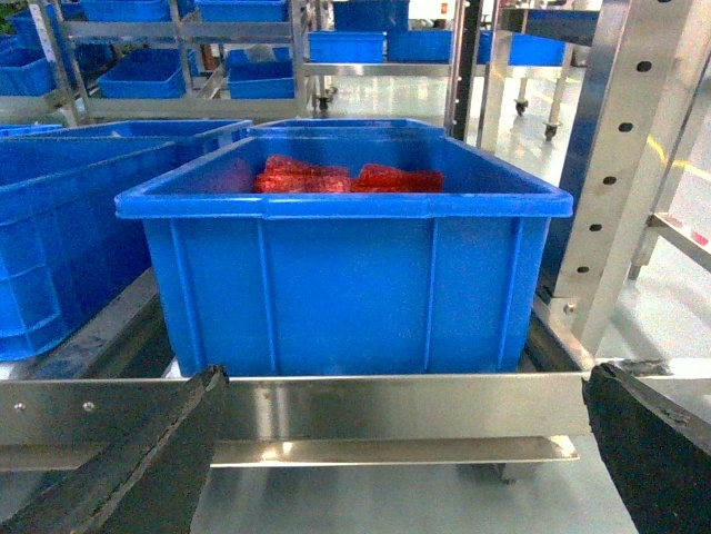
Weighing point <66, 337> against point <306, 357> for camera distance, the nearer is point <306, 357>.
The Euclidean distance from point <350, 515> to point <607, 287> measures 0.47 meters.
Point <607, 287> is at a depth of 0.52 meters.
